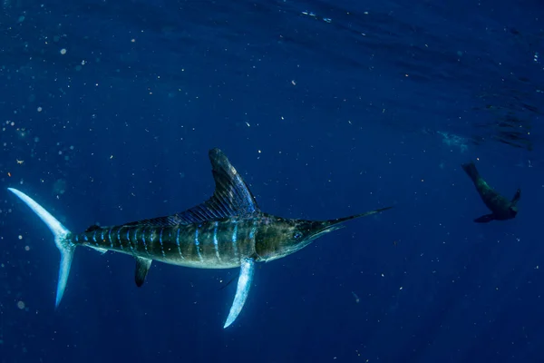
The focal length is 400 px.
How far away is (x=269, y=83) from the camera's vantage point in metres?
26.5

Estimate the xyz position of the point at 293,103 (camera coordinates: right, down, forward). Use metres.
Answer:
(1.78, -6.46, 32.97)

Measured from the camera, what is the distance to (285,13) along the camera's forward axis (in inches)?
564

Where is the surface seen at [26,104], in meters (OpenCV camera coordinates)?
(-35.03, -10.94, 56.47)

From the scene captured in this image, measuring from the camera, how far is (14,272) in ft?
65.4

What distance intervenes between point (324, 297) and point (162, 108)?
125 feet

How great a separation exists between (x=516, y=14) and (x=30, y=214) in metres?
25.9

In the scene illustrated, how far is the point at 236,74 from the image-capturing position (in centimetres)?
2569

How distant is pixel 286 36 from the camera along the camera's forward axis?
16.9 metres

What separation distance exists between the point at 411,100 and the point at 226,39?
1137cm

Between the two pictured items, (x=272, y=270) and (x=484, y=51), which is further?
(x=272, y=270)

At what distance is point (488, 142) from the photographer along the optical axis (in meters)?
28.7

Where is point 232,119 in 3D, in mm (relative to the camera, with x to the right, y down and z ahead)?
(-5169, -8140, 51812)

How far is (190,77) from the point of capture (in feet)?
95.9

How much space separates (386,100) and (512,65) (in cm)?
1038

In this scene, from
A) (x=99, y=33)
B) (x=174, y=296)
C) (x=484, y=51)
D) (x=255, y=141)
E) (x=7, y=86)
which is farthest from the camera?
(x=255, y=141)

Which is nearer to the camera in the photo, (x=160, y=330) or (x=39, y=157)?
(x=160, y=330)

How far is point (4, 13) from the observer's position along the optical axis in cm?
1728

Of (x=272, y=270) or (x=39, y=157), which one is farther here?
(x=39, y=157)

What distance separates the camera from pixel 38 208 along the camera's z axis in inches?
201

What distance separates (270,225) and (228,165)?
28.8 inches

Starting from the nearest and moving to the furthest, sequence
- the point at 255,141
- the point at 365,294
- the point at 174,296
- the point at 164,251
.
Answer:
the point at 164,251
the point at 174,296
the point at 365,294
the point at 255,141

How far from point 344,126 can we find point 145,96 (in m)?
21.3
